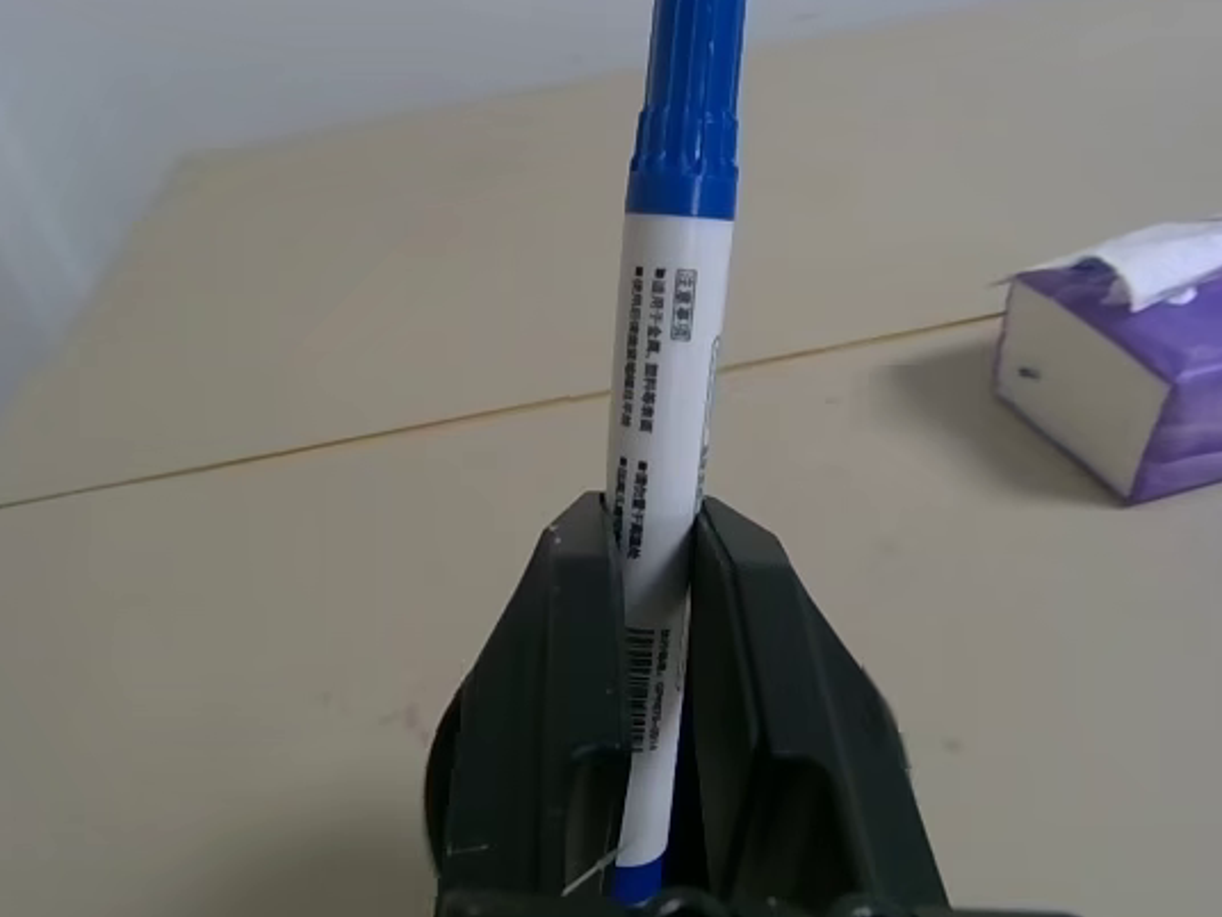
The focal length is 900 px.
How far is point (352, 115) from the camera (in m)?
0.926
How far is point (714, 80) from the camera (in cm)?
10.6
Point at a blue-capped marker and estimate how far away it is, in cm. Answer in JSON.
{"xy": [685, 163], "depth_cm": 10.6}
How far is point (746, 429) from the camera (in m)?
0.421
